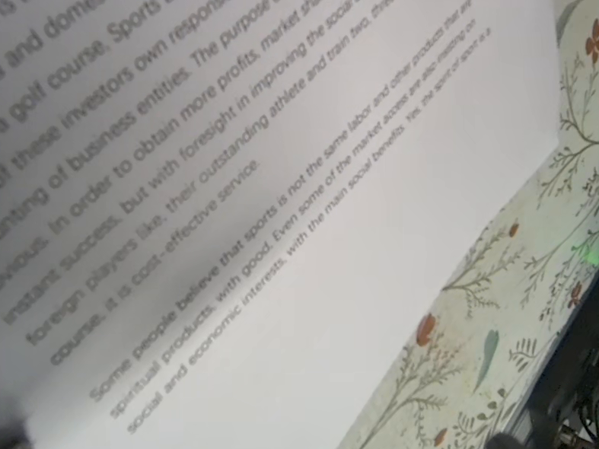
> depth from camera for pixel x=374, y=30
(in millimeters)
Roughly 127 millimeters from the viewpoint.
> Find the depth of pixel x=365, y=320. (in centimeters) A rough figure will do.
Looks like 16 centimeters.
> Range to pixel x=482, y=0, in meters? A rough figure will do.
That's 0.16 meters.
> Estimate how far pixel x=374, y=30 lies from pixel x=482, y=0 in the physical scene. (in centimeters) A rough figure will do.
It's about 5 centimeters.
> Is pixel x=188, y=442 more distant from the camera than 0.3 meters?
No
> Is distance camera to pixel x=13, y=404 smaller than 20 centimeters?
Yes
